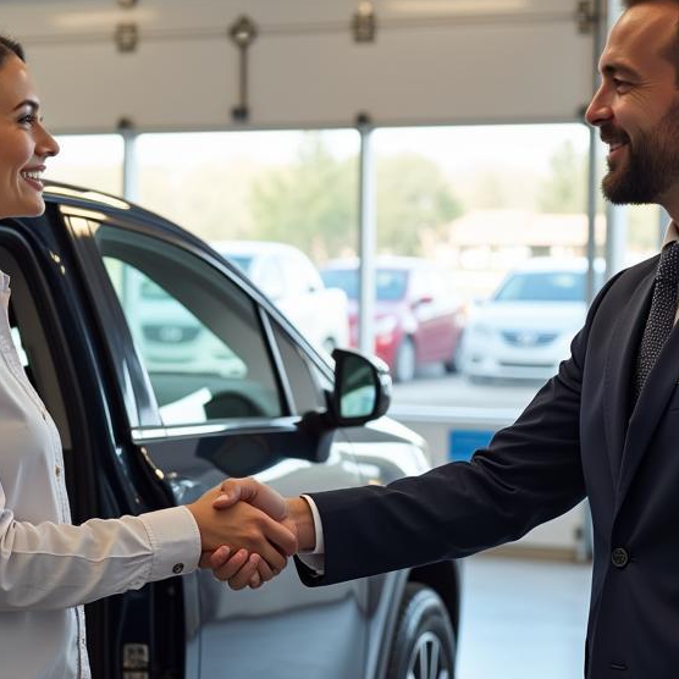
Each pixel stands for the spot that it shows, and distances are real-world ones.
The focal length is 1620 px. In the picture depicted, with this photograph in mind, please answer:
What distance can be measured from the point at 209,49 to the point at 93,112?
906mm

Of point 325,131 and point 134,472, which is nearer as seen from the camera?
point 134,472

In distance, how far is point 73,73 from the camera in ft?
34.6

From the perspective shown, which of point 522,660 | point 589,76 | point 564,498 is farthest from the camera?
point 589,76

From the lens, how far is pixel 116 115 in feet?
34.3

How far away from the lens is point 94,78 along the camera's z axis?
10.5 metres

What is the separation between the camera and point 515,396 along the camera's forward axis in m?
9.96

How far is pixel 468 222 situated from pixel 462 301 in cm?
50

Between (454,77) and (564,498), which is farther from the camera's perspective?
(454,77)

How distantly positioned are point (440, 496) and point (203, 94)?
8.28 metres

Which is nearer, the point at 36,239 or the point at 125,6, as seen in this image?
the point at 36,239

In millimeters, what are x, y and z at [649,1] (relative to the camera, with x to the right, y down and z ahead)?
(355, -388, 1898)

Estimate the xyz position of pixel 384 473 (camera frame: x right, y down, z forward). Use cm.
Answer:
(10, 31, 372)

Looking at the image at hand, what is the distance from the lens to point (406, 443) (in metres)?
3.96

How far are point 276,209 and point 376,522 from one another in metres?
8.18

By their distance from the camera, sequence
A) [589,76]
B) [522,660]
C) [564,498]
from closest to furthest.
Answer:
[564,498]
[522,660]
[589,76]

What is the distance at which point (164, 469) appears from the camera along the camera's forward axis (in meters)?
2.69

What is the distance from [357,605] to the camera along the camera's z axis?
3.40 m

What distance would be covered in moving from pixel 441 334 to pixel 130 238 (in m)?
7.26

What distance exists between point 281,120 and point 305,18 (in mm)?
632

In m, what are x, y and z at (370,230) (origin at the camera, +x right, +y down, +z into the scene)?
(0.19, -0.68, 10.12)

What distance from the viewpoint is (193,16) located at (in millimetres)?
10207

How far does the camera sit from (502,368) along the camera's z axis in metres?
10.0
